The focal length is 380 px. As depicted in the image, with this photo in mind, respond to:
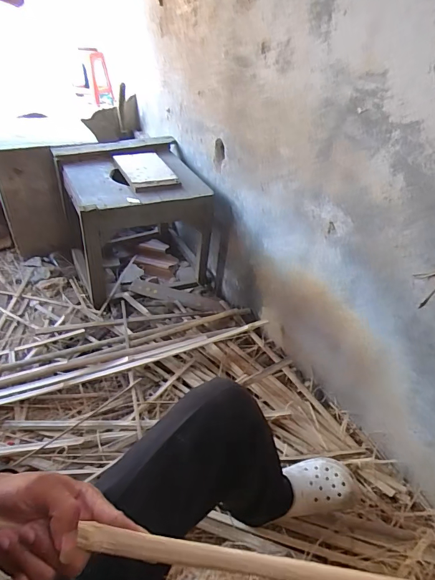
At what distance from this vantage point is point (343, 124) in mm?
774

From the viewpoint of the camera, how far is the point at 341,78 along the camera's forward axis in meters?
0.752

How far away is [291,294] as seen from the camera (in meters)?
1.118

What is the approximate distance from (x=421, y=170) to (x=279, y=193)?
1.381 ft

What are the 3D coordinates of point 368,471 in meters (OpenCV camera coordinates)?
(0.351, 0.422, 0.878)

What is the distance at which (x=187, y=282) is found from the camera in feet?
4.736

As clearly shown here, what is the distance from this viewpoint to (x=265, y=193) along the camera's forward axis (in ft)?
3.560

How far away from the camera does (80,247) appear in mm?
1596

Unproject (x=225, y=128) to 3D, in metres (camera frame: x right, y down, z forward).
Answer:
(0.026, -0.496, 1.154)

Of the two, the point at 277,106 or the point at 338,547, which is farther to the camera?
the point at 277,106

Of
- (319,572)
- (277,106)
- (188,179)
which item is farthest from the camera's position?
(188,179)

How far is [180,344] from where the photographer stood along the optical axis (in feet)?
3.705

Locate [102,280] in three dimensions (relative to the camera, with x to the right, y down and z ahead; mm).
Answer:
(-420, -35, 1375)

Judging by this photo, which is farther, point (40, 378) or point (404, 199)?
point (40, 378)

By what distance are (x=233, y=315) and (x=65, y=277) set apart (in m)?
0.656

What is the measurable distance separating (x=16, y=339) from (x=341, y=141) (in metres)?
1.068

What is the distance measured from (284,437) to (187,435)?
321 millimetres

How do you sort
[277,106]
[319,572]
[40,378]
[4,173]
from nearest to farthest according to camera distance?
[319,572] → [277,106] → [40,378] → [4,173]

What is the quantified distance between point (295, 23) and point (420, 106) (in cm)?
37.1

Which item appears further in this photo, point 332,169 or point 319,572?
point 332,169

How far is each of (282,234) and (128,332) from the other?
1.855 feet

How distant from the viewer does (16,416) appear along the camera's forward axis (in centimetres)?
99.3

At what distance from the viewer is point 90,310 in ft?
4.281
